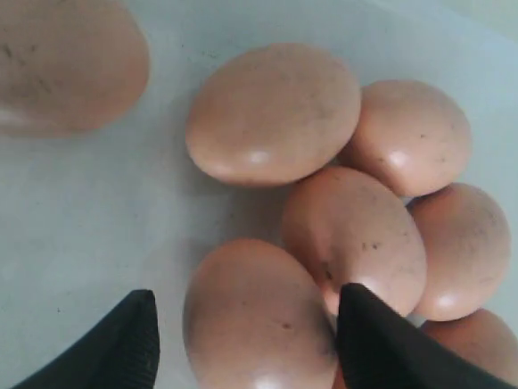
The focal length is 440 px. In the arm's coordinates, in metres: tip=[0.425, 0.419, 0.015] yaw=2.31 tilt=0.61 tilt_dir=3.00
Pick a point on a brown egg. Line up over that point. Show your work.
Brown egg: at (259, 330)
Going straight down, the gripper lands at: (247, 321)
Error right in the image ≈ -0.002 m
Error up in the image ≈ 0.001 m
Image right, in the arm's axes = (cos(yaw), sin(yaw)) = (cos(2.31), sin(2.31)) = (-0.674, 0.739)
Image up, in the arm's axes = (-sin(yaw), cos(yaw)) = (-0.739, -0.674)
Move = error right · image right + error up · image up = -0.002 · (-0.674, 0.739) + 0.001 · (-0.739, -0.674) = (0.001, -0.002) m
New position = tip + move = (0.425, 0.419) + (0.001, -0.002) = (0.426, 0.417) m
Distance to move = √(0.001² + (-0.002)²) = 0.002 m
Lined up before the move (within 0.02 m)? 0.002 < 0.02, so yes
